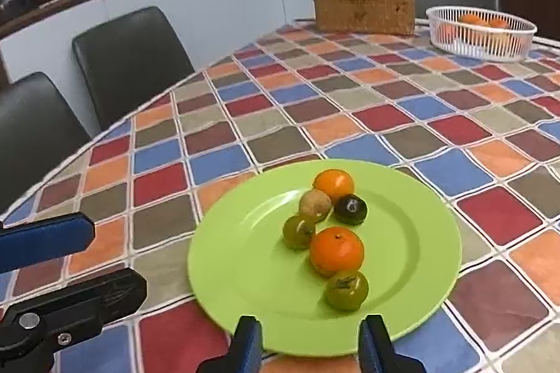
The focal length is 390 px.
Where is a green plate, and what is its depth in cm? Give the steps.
Pixel: (240, 265)
Opposite edges: (188, 258), (460, 258)
Apparent span = 460 - 188 = 272 px
True span ≈ 21.2 cm
Depth = focal length × true span / apparent span = 390 × 21.2 / 272 = 30.4 cm
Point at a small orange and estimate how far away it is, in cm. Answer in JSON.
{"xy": [334, 183], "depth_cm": 34.2}
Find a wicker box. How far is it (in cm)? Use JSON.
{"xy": [389, 14], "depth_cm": 82.8}
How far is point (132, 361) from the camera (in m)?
0.249
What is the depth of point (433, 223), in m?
0.309
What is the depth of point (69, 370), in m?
0.241
